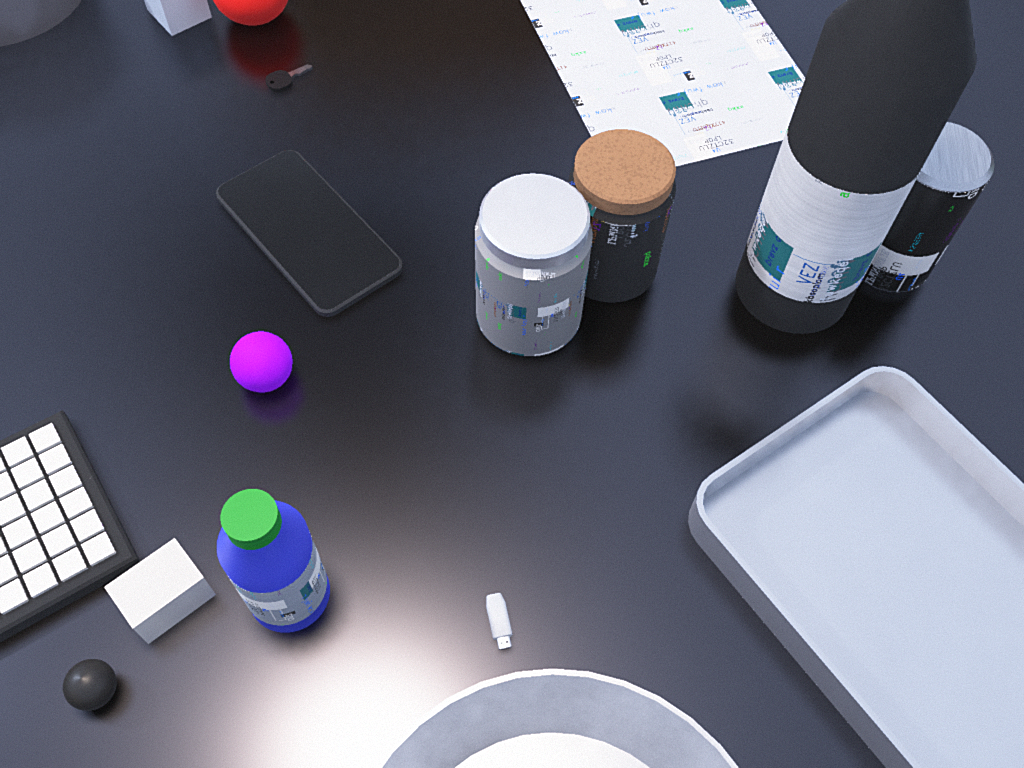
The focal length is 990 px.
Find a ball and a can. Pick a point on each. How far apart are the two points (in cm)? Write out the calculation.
Ball: at (89, 684), depth ≈ 57.3 cm
Can: at (932, 210), depth ≈ 68.3 cm
Gap in the image plane ≈ 61.2 cm
Depth gap = 68.3 - 57.3 = 11.0 cm
Straight-line distance = √(gap in the image plane² + depth gap²) = √(61.2² + 11.0²) = 62.2 cm
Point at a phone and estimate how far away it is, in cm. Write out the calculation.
Pixel: (309, 232)
Edges: (272, 262), (344, 200)
Size in pixels = √((344 - 272)² + (262 - 200)²) = 95 px
True size ≈ 7.9 cm
Distance from the camera = focal length × true size / size in pixels = 990 × 7.9 / 95 = 82.3 cm
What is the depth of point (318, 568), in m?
0.59
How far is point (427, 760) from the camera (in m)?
0.56
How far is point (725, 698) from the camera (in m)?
0.60
